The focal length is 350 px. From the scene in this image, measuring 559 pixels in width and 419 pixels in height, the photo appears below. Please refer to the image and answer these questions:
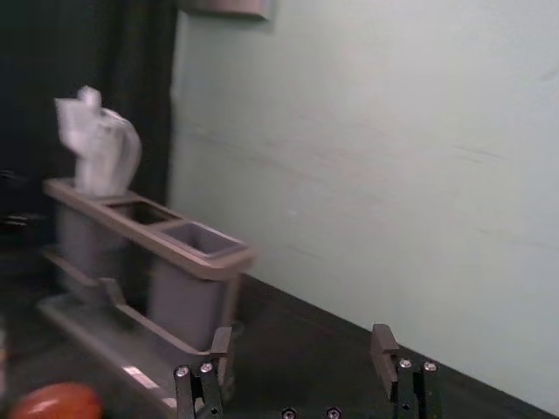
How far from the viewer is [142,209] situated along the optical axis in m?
0.359

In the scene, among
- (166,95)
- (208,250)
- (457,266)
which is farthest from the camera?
(166,95)

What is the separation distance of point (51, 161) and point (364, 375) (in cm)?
87.7

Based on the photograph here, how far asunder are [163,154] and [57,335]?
705 mm

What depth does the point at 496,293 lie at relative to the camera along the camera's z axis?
0.705m

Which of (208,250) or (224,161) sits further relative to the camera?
(224,161)

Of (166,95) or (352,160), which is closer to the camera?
(352,160)

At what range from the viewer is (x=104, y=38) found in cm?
84.5

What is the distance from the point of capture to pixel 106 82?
2.911 ft

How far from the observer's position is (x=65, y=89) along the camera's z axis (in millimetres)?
824

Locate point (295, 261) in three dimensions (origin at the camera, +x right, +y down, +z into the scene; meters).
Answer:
(0.045, 0.136, 0.915)

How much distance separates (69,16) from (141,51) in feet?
0.577

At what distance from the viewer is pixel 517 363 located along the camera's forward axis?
70.8cm

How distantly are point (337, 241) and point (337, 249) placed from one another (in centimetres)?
2.0

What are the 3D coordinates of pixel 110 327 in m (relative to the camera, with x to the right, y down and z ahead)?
(-0.194, 0.135, 0.393)

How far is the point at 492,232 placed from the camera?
27.18 inches

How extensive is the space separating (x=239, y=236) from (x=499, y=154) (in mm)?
655

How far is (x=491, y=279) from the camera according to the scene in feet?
2.313

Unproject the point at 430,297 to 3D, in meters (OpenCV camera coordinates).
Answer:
(0.339, 0.195, 0.768)

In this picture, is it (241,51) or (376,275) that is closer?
(376,275)

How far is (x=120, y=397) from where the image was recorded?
12.57 inches

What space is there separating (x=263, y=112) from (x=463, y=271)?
0.598 m

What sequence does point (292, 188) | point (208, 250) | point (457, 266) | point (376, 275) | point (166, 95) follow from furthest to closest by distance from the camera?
point (166, 95) > point (292, 188) > point (376, 275) > point (457, 266) > point (208, 250)
